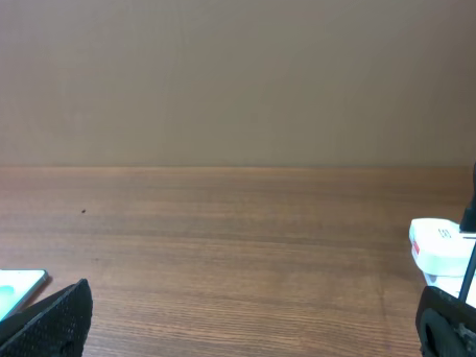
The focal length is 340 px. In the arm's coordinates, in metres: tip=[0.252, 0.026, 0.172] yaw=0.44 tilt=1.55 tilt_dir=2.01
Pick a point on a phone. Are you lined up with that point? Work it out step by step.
Phone: pixel (10, 286)
Where the gripper would land if lowered vertically: below the image
Gap right in the image ≈ -0.281 m
Gap up in the image ≈ 0.211 m
Image right, in the arm's axes = (cos(yaw), sin(yaw)) = (cos(0.44), sin(0.44)) = (0.905, 0.426)
Image up, in the arm's axes = (-sin(yaw), cos(yaw)) = (-0.426, 0.905)
Move = gap right · image right + gap up · image up = -0.281 · (0.905, 0.426) + 0.211 · (-0.426, 0.905) = (-0.344, 0.071) m
Goal = tip + move = (0.252, 0.026) + (-0.344, 0.071) = (-0.092, 0.097) m
Distance to move = √((-0.344)² + 0.071²) = 0.351 m
Lined up (within 0.02 m)? 0.351 ≥ 0.02, so no
